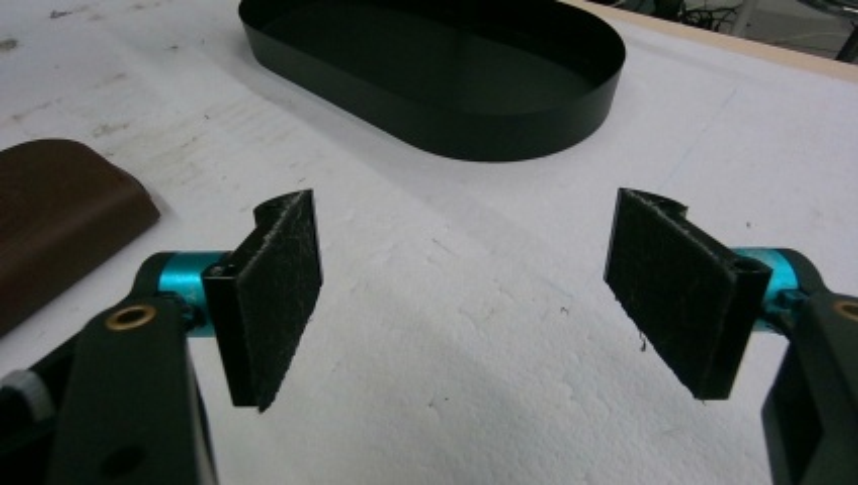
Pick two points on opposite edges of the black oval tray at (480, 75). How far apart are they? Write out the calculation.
Actual size: about 20.1 cm
Opposite edges: (294, 80), (616, 80)
Size in pixels = 616 - 294 = 322 px
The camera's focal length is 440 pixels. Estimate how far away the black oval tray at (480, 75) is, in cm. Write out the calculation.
Distance from the camera = focal length * actual size / size in pixels = 440 * 20.1 / 322 = 27.5 cm
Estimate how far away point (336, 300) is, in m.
0.18
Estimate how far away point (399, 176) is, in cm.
23.1
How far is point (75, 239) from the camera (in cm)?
18.5
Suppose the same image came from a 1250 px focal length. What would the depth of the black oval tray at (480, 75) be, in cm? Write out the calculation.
Distance from the camera = focal length * actual size / size in pixels = 1250 * 20.1 / 322 = 78.0 cm
